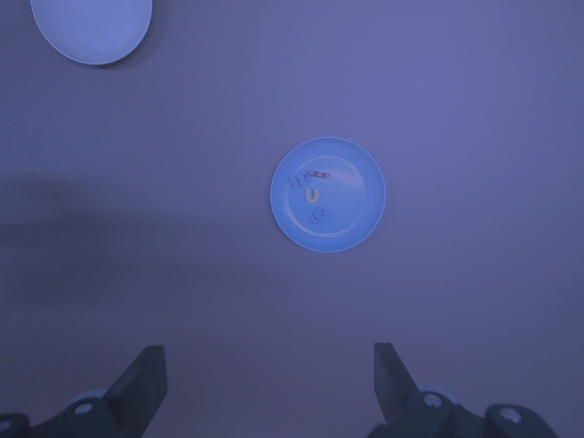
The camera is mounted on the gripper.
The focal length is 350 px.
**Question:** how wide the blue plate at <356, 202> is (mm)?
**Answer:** approx. 200mm

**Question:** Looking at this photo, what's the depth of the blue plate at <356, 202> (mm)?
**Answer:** approx. 620mm

